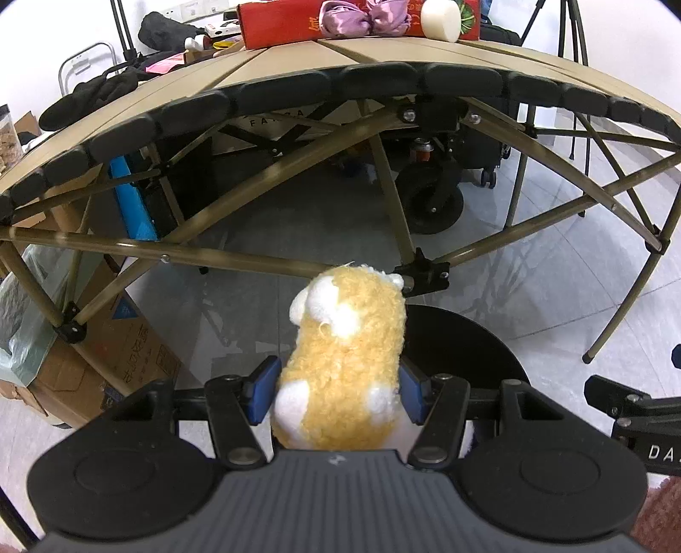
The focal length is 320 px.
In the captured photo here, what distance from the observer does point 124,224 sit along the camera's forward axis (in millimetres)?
853

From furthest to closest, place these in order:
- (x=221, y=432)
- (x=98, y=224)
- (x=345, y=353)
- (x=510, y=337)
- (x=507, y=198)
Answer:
1. (x=507, y=198)
2. (x=98, y=224)
3. (x=510, y=337)
4. (x=345, y=353)
5. (x=221, y=432)

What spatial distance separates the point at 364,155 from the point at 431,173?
0.48m

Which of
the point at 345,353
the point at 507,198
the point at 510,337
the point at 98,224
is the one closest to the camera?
the point at 345,353

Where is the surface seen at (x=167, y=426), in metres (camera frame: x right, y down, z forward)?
(-0.043, 0.036, 0.067)

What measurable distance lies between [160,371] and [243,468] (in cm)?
56.9

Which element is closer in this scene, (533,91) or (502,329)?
(533,91)

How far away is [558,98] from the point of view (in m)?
0.09

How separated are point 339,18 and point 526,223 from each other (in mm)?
276

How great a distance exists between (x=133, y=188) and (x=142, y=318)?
52.6cm

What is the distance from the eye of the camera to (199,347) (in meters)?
0.62

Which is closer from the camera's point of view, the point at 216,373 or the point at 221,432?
the point at 221,432

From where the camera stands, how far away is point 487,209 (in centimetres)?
86.0

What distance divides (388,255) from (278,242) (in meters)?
0.29

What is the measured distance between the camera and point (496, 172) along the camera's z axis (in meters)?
1.02

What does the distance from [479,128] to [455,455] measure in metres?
0.18

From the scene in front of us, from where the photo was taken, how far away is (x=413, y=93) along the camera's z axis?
0.287 ft

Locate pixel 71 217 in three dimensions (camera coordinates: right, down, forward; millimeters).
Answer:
(-696, -176, 597)

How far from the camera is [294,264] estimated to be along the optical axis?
0.784ft

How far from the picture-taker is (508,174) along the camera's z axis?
1.00 metres

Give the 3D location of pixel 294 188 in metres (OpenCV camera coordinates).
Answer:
(-0.146, -0.322, 1.024)

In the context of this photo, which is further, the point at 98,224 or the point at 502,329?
the point at 98,224

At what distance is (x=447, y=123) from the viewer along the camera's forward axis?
166 millimetres
